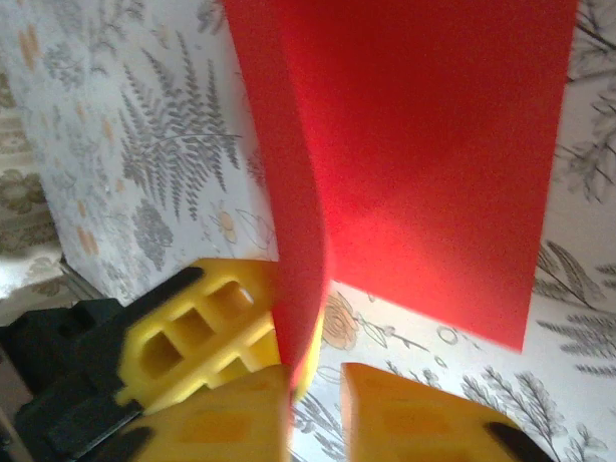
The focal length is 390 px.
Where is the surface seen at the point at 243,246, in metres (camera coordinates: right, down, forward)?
(-0.033, 0.008, 0.204)

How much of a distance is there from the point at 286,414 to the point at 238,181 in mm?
133

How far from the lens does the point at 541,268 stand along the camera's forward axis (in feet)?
0.328

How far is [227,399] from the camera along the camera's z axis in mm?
72

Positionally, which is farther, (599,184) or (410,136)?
(410,136)

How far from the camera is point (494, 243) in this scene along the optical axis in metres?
0.106

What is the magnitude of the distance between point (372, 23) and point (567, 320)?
3.80 inches

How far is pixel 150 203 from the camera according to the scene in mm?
277

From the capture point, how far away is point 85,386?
3.99 inches

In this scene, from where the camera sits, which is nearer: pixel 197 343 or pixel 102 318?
pixel 197 343

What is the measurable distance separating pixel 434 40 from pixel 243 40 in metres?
0.083

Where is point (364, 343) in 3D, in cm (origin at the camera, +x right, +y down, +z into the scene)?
(2.3, 4.6, 15.8)

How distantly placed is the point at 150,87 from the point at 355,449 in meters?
0.220

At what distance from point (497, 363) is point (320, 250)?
0.064 meters

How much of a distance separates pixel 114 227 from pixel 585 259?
0.360 metres

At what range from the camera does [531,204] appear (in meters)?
0.097

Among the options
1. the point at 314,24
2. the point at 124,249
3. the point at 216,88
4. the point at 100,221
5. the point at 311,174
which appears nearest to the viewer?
the point at 314,24

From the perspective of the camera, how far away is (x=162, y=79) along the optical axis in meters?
0.212

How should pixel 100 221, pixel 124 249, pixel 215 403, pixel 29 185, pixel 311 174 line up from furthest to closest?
pixel 29 185
pixel 100 221
pixel 124 249
pixel 311 174
pixel 215 403

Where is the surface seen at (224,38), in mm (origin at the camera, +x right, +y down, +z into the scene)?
(-35, -81, 164)

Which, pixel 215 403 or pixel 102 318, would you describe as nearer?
pixel 215 403

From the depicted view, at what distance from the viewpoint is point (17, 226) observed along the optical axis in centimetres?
59.3

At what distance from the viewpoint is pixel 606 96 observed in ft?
0.263
